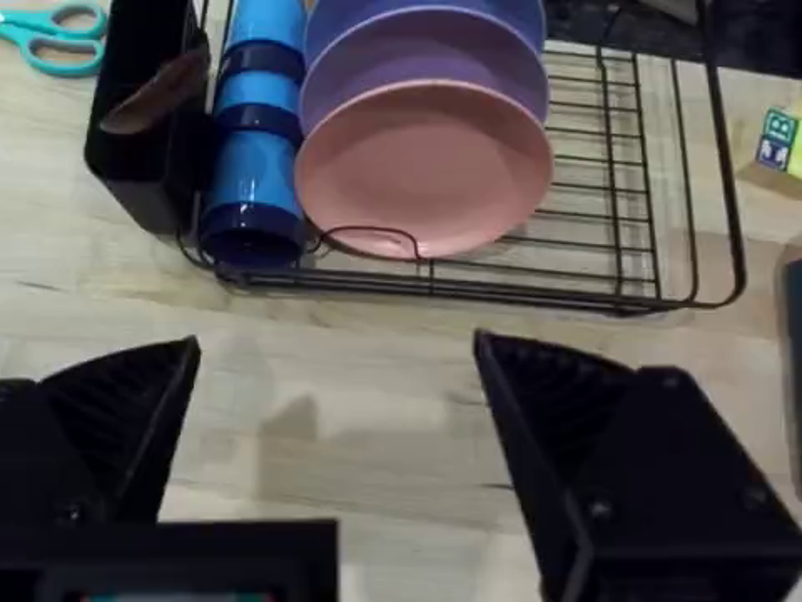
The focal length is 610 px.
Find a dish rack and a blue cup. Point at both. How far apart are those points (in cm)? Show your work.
Dish rack: at (627, 249), depth ≈ 53.9 cm
Blue cup: at (251, 228), depth ≈ 41.7 cm
Gap across the image ≈ 31.7 cm
Depth gap = 53.9 - 41.7 = 12.2 cm
Distance = √(gap across the image² + depth gap²) = √(31.7² + 12.2²) = 34.0 cm
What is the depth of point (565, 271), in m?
0.53
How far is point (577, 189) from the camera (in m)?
0.56
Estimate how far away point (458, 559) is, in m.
0.45
